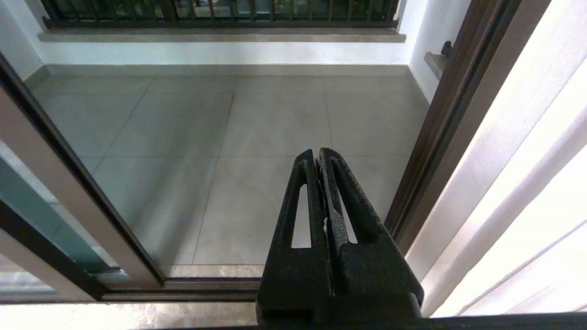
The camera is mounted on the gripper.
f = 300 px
farther from camera (the dark floor track @ (x=183, y=286) vs the spot at pixel (x=332, y=55)) = spot at pixel (x=332, y=55)
camera range to the spot at pixel (x=181, y=134) (cm) = 158
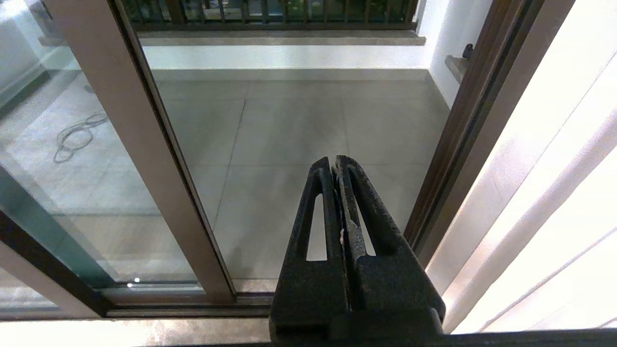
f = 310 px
farther from camera (the spot at pixel (x=605, y=284) vs the stile @ (x=144, y=158)) = stile @ (x=144, y=158)
camera range to the spot at pixel (x=154, y=297) (cm) = 103
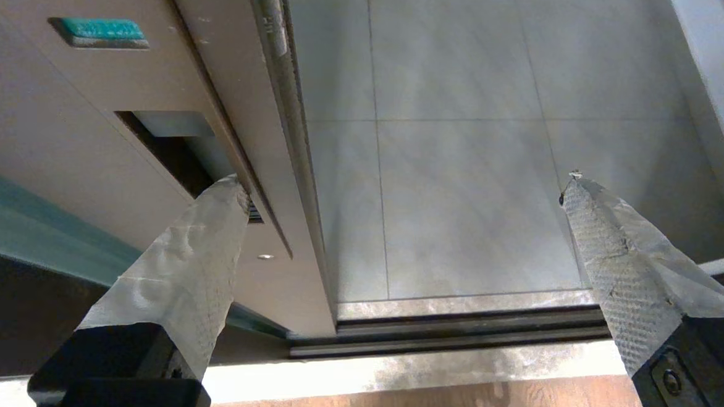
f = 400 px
camera range to the balcony floor @ (x=460, y=188) (cm) = 128
